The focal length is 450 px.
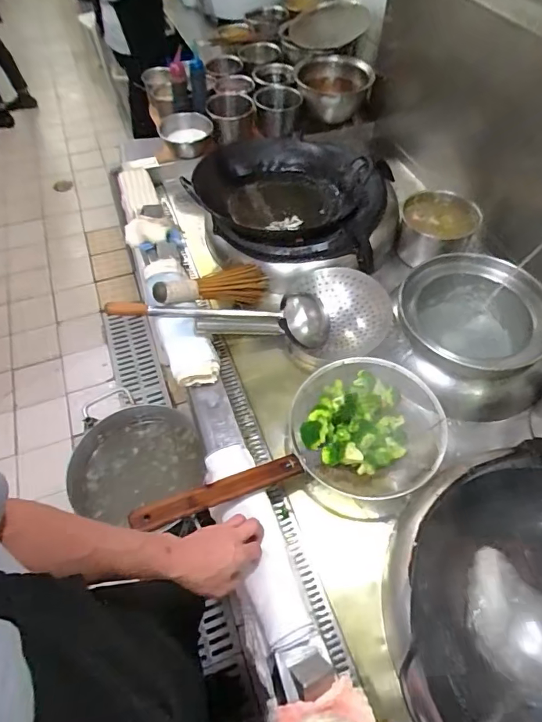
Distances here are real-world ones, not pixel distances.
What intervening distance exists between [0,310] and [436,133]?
6.205 ft

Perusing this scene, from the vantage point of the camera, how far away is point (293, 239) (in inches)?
43.46

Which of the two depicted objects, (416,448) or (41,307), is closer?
(416,448)

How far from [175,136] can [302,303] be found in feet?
2.691

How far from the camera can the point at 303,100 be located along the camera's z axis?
1460mm

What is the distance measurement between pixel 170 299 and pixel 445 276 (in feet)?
2.072

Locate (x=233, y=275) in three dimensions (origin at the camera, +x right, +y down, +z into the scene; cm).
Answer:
(-9.6, -21.5, 111.4)

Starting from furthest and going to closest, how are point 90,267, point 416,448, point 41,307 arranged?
point 90,267 > point 41,307 > point 416,448

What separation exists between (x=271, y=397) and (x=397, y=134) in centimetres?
97.5

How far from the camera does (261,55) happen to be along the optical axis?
1.591 m

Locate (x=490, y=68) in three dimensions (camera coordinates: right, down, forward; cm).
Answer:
(54.8, -73.3, 111.2)

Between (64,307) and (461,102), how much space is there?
1.798 m

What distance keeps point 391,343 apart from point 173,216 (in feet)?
2.683

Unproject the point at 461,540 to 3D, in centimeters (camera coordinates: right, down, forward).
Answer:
(30.7, 29.0, 74.2)

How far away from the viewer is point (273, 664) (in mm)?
703

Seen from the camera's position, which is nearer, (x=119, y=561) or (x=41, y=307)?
(x=119, y=561)

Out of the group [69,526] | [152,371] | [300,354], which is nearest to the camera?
[69,526]

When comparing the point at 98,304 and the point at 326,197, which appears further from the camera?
the point at 98,304

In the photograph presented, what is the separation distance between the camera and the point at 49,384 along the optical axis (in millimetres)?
1813

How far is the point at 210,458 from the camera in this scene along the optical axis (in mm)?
819

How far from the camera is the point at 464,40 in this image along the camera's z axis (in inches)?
43.70

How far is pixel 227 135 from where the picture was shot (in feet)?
4.619

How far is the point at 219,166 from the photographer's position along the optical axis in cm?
123.1
